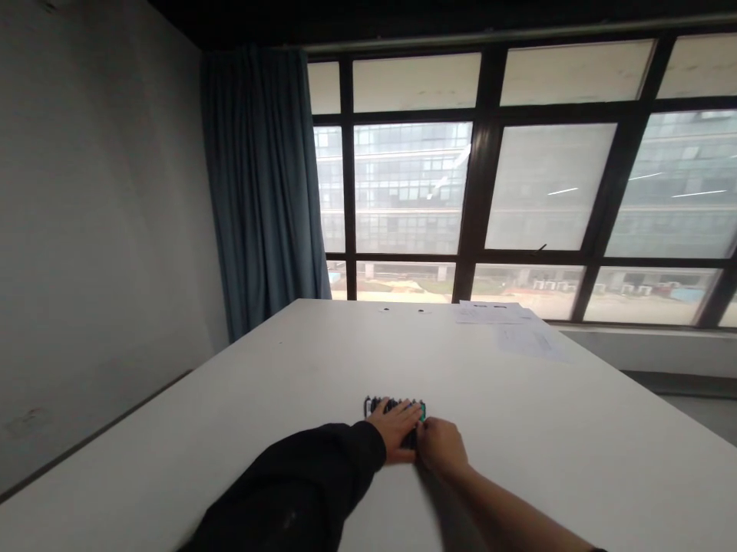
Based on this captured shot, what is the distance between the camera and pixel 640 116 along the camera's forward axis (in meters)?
1.255

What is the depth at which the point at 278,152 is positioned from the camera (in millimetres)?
1480

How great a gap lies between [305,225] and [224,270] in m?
0.675

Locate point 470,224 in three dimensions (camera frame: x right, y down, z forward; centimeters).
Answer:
(66.6, -44.5, 154.8)

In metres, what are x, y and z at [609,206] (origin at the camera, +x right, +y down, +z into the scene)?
(1.457, -0.558, 1.402)

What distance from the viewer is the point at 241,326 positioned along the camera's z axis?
1733 mm

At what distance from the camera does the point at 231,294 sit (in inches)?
66.18

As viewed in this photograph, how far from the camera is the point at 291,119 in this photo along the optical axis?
1.411m

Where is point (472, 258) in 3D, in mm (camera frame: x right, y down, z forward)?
(717, -158, 1623)

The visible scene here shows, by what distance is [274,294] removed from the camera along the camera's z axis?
168.5 cm

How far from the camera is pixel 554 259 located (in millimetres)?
1608

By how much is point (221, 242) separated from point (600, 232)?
2.423 metres

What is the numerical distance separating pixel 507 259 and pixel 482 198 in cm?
56.1

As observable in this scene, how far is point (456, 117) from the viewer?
1458 mm

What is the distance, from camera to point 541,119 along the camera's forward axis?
4.452ft
